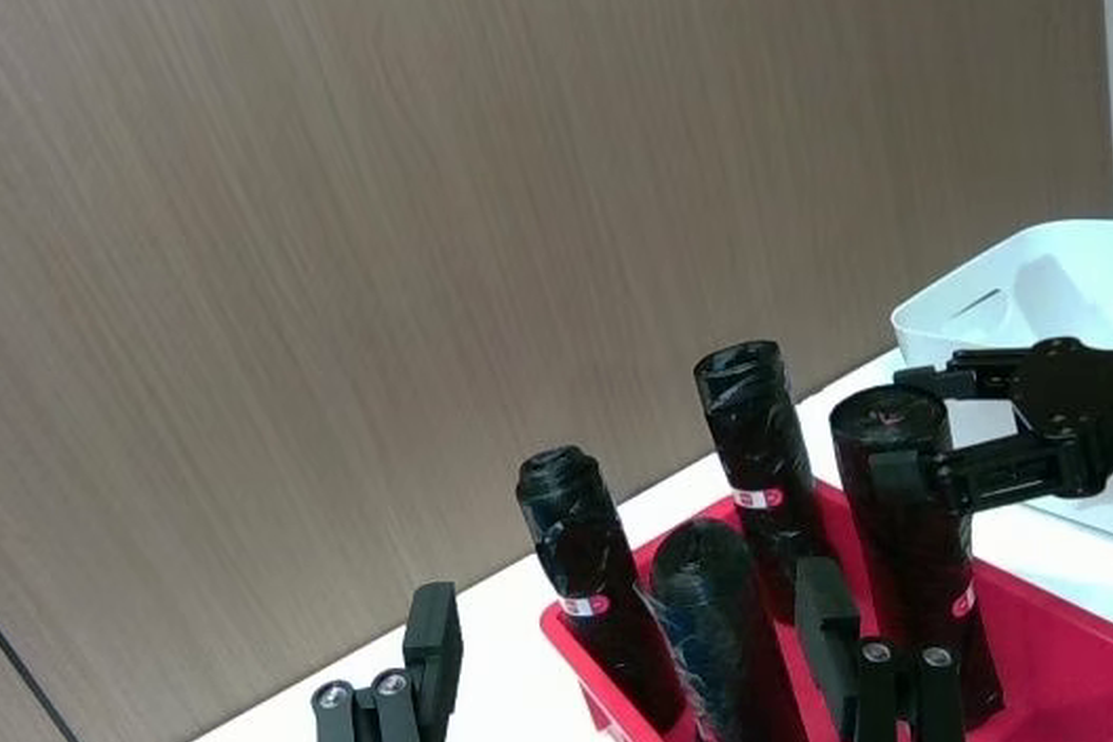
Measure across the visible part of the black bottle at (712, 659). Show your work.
Real size ~ 3.9 cm
Opposite edges: (677, 670), (777, 642)
Size in the image = sqrt((777 - 677)**2 + (670 - 642)**2) = 104 px
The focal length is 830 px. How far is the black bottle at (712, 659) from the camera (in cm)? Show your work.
Depth = focal length * real size / size in the image = 830 * 3.9 / 104 = 31.1 cm
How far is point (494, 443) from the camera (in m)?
0.60
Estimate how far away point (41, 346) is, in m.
0.46
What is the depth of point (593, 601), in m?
0.40
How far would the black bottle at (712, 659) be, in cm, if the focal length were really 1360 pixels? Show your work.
Depth = focal length * real size / size in the image = 1360 * 3.9 / 104 = 51.0 cm
